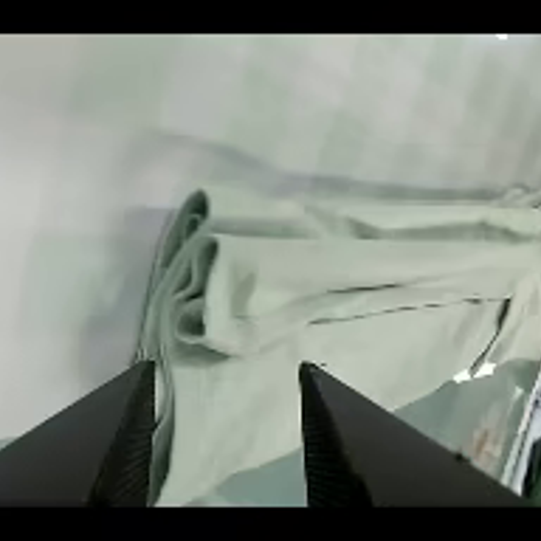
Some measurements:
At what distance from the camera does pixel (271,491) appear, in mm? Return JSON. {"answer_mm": 424}
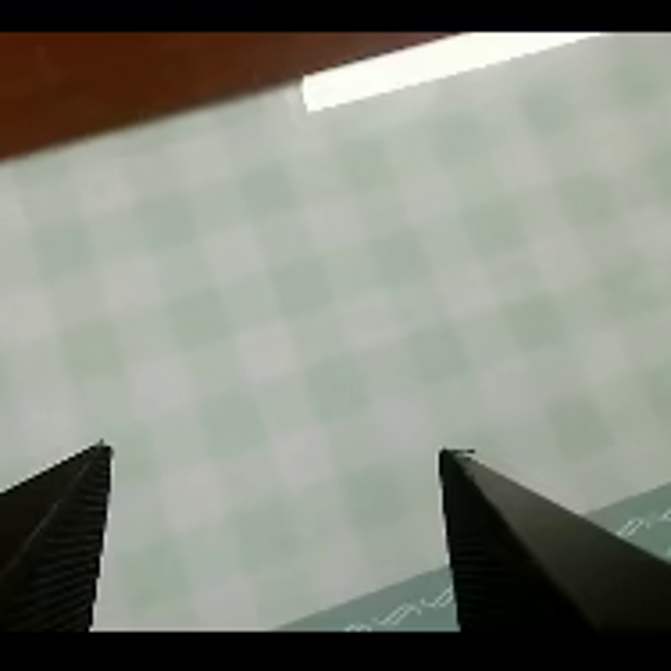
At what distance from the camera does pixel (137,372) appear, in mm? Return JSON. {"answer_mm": 565}
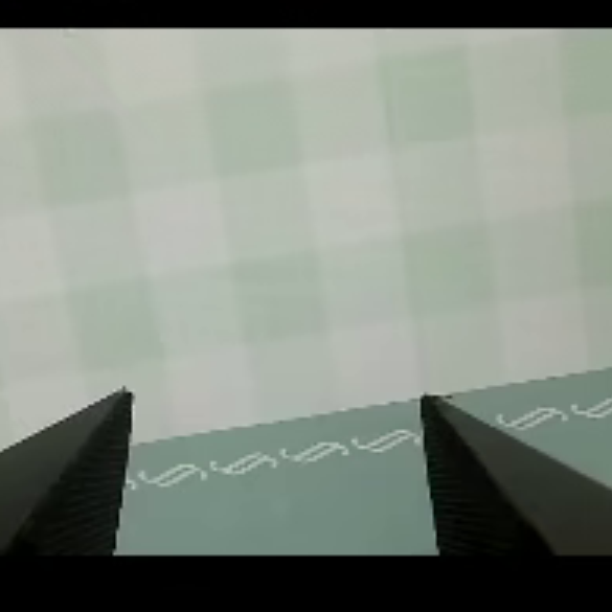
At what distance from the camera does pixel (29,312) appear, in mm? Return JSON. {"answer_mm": 346}
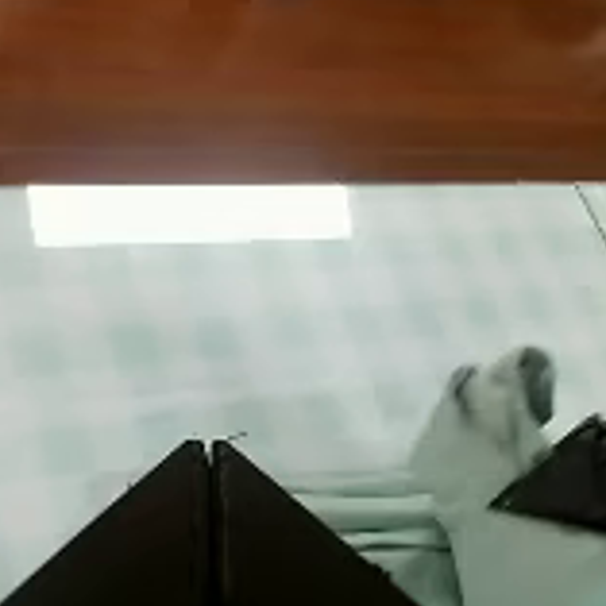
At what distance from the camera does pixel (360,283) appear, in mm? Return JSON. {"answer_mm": 882}
